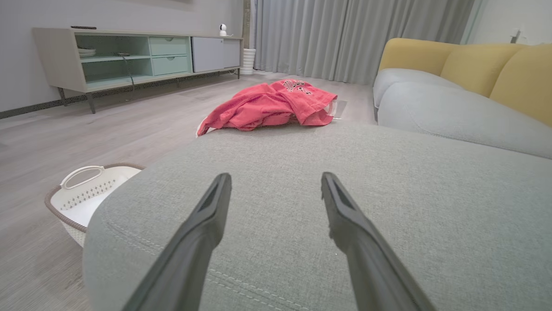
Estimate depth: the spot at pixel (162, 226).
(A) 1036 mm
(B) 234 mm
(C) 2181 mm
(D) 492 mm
B
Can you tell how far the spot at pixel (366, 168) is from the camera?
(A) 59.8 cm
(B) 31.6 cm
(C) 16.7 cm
B
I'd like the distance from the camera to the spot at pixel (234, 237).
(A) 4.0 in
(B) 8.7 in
B
